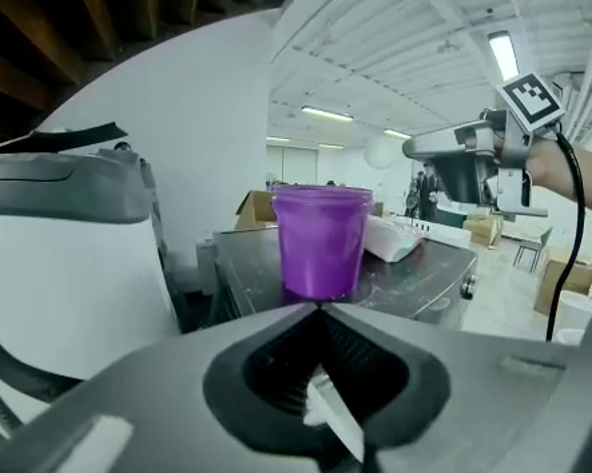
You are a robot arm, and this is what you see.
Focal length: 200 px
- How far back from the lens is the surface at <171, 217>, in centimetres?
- around 137.0 centimetres
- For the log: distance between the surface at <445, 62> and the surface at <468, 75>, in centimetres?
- around 48.5 centimetres
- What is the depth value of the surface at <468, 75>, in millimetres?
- around 1547 millimetres
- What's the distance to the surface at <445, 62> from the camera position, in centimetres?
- around 145.1 centimetres
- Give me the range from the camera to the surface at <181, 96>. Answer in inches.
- around 42.9 inches
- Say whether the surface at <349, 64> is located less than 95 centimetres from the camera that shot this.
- nope
